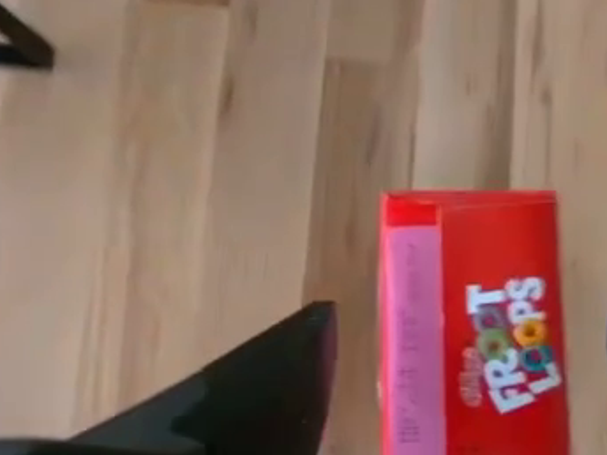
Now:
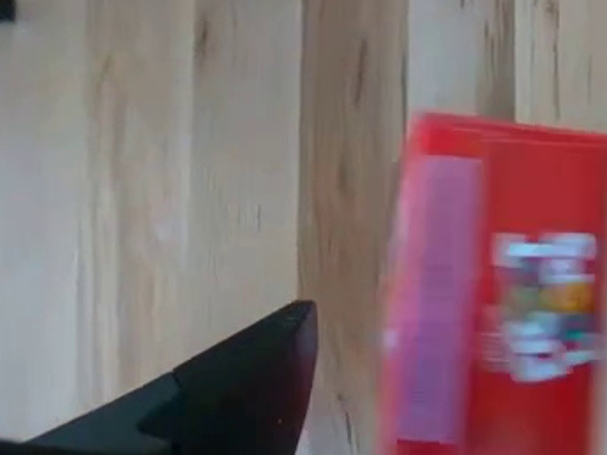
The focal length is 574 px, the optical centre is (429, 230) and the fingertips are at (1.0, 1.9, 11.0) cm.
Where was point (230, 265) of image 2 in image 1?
[235, 308]
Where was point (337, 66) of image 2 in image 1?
[351, 135]
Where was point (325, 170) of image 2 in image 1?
[333, 226]
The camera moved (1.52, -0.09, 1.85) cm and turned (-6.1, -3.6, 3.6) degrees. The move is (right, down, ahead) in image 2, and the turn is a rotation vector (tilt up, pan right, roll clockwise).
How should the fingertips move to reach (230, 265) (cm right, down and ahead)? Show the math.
Same point in image 1: (235, 308)
Lens distortion: small
Without the rotation = (235, 308) rotated by (6.1, 3.6, -3.6) degrees = (279, 256)
Shift in x = 279 - 230 = 49 px
Pixels from centre = 279 - 429 = -150 px
Depth = (focal length * move right - pixels from centre * move ahead) / shift = (574 * 1.52 - (-150) * 1.85) / 49 = (872.48 - (-277.5)) / 49 = 1149.98 / 49 = 23.5 cm
Right of the camera = (x - centre x) * depth / focal length = (230 - 429) * 23.5 / 574 = -8.1 cm
Down from the camera = (y - centre y) * depth / focal length = (265 - 230) * 23.5 / 574 = 1.4 cm
Offset = (right, down, depth) - fingertips = (-8.1, 1.4, 23.5) - (1.0, 1.9, 11.0) = (-9.1, -0.5, 12.5) cm
Between the fingers? no
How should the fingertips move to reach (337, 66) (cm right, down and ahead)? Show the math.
Same point in image 1: (351, 135)
Lens distortion: small
Without the rotation = (351, 135) rotated by (6.1, 3.6, -3.6) degrees = (378, 76)
Shift in x = 378 - 337 = 41 px
Pixels from centre = 378 - 429 = -51 px
Depth = (focal length * move right - pixels from centre * move ahead) / shift = (574 * 1.52 - (-51) * 1.85) / 41 = (872.48 - (-94.35)) / 41 = 966.83 / 41 = 23.6 cm
Right of the camera = (x - centre x) * depth / focal length = (337 - 429) * 23.6 / 574 = -3.8 cm
Down from the camera = (y - centre y) * depth / focal length = (66 - 230) * 23.6 / 574 = -6.7 cm
Offset = (right, down, depth) - fingertips = (-3.8, -6.7, 23.6) - (1.0, 1.9, 11.0) = (-4.8, -8.6, 12.6) cm
Between the fingers? no
